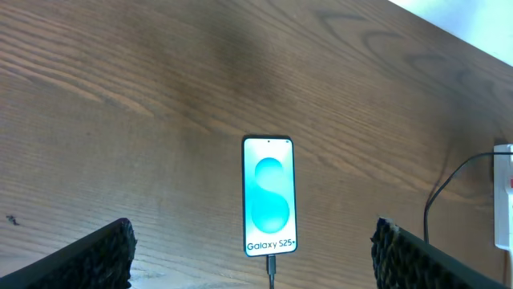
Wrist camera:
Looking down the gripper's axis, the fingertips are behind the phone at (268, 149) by 25 cm.
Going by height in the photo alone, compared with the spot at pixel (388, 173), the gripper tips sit lower.
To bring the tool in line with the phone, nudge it right.
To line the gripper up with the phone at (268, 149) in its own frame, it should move 1 cm right and 9 cm down.
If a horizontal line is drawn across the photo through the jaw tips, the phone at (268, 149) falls above it.
